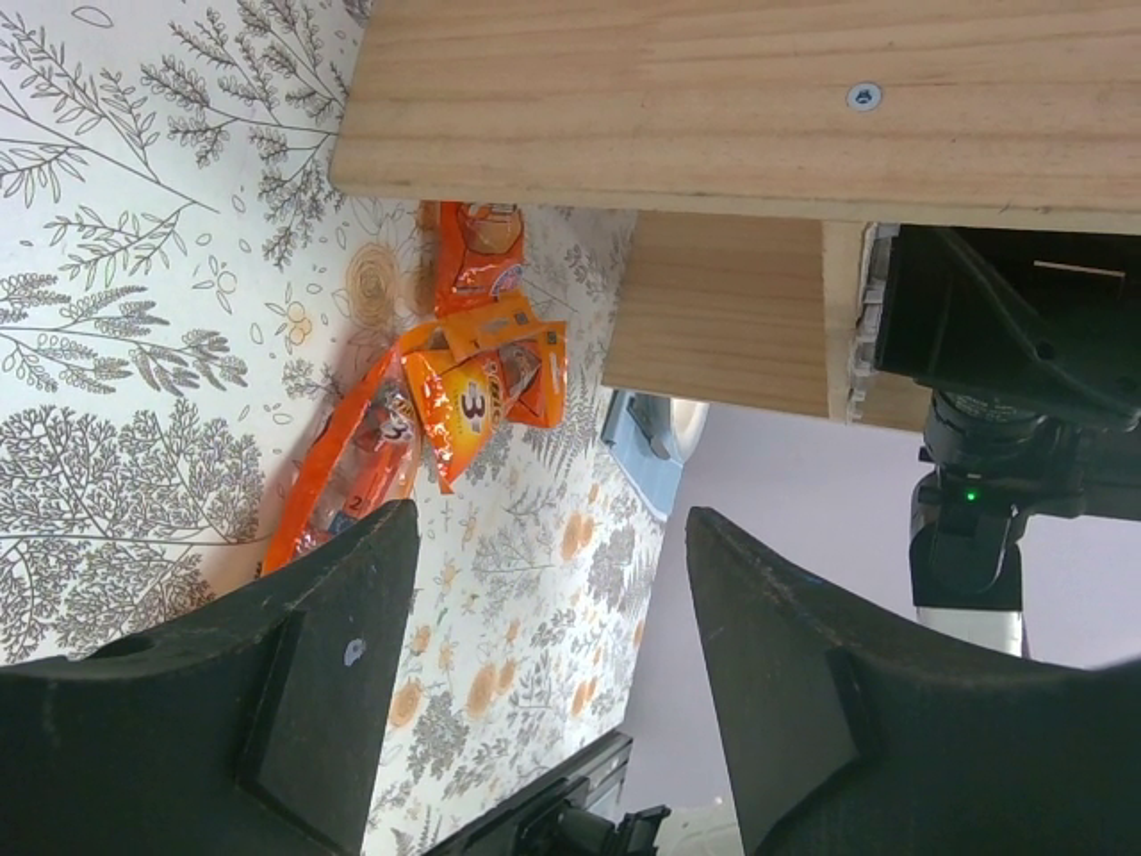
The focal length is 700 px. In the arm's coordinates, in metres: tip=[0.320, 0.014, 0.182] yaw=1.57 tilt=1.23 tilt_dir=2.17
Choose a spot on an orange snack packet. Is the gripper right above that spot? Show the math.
Orange snack packet: at (482, 232)
Where the gripper would land: (57, 422)
Gap right in the picture ≈ 0.211 m
Gap up in the picture ≈ 0.048 m
Picture right, in the arm's axes = (cos(yaw), sin(yaw)) = (cos(1.57), sin(1.57)) = (0.001, 1.000)
Picture up, in the arm's axes = (-sin(yaw), cos(yaw)) = (-1.000, 0.001)
Move = gap right × picture right + gap up × picture up = 0.211 × (0.001, 1.000) + 0.048 × (-1.000, 0.001) = (-0.048, 0.211) m
New position = tip + move = (0.320, 0.014) + (-0.048, 0.211) = (0.272, 0.225) m
Distance to move = √((-0.048)² + 0.211²) = 0.216 m
Lined up (within 0.02 m)? 0.216 ≥ 0.02, so no
